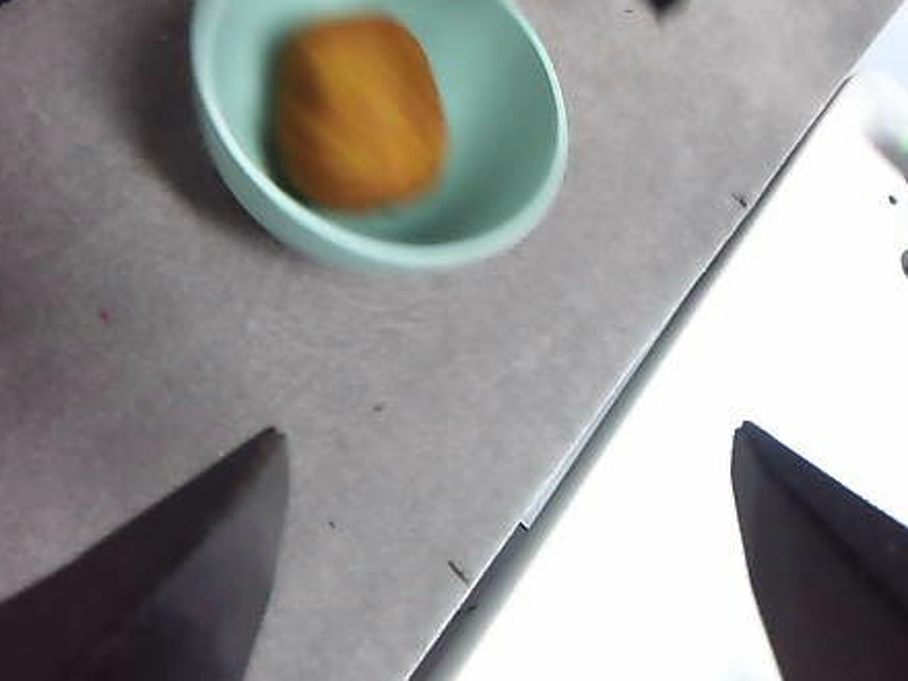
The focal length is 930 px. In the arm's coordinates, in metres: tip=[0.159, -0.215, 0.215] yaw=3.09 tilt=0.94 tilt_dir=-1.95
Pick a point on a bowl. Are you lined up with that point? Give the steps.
Bowl: pixel (508, 172)
Spot straight below the gripper: (255, 623)
Gap right in the picture ≈ 0.063 m
Gap up in the picture ≈ 0.148 m
Picture right, in the arm's axes = (cos(yaw), sin(yaw)) = (cos(3.09), sin(3.09)) = (-0.999, 0.052)
Picture up, in the arm's axes = (-sin(yaw), cos(yaw)) = (-0.052, -0.999)
Move = gap right × picture right + gap up × picture up = 0.063 × (-0.999, 0.052) + 0.148 × (-0.052, -0.999) = (-0.071, -0.145) m
Goal = tip + move = (0.159, -0.215) + (-0.071, -0.145) = (0.088, -0.360) m
Length of the move = √((-0.071)² + (-0.145)²) = 0.161 m
Lined up (within 0.02 m)? 0.161 ≥ 0.02, so no
